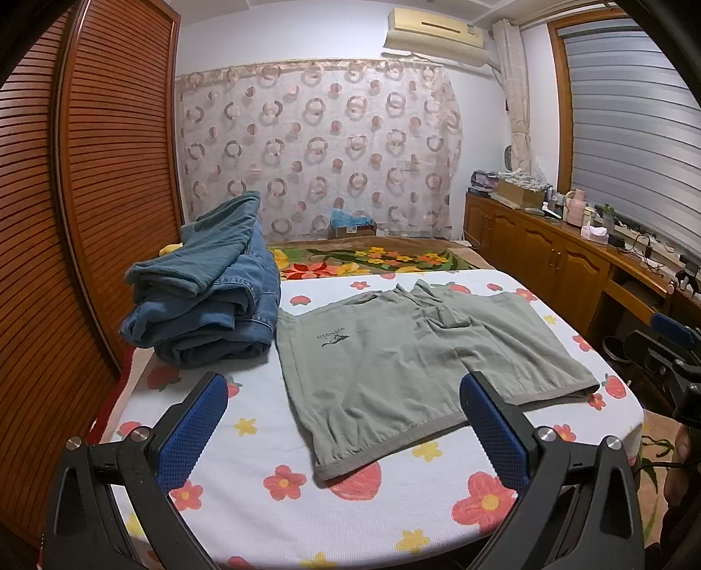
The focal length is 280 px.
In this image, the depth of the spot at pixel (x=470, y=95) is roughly one hundred eighty-five centimetres.
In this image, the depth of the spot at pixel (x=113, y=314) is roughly sixty-five centimetres.
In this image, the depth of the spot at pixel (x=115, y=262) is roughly sixty-eight centimetres.
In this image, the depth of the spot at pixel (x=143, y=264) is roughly twenty-six centimetres.
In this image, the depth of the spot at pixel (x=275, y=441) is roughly twenty-three centimetres.
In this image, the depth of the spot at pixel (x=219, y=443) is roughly twenty-two centimetres.
